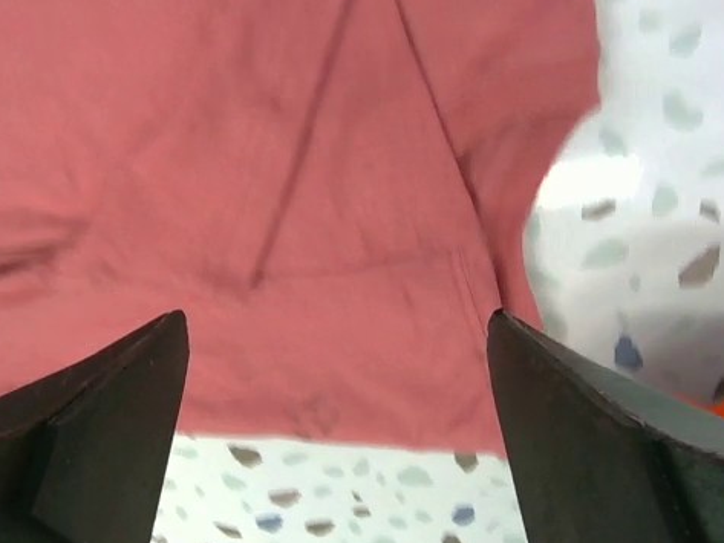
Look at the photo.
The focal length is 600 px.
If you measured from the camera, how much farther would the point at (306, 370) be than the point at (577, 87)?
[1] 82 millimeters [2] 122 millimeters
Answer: 1
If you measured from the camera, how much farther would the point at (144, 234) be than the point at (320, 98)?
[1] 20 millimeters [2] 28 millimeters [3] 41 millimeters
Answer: 3
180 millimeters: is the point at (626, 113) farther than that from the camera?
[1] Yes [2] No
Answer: 1
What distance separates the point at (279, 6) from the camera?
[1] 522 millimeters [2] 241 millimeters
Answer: 2
